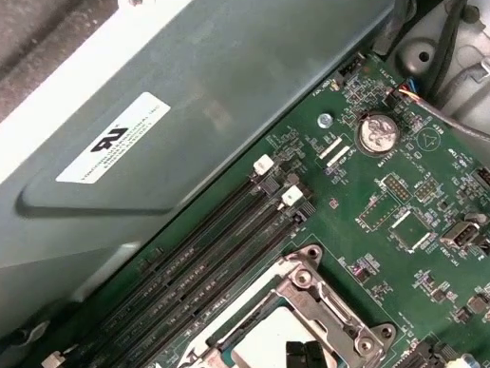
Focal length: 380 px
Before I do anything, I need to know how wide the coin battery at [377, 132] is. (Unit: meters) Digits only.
0.021

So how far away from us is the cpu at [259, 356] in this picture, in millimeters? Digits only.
188

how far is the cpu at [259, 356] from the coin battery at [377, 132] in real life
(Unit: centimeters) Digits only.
12.8

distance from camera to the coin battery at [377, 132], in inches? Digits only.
7.6

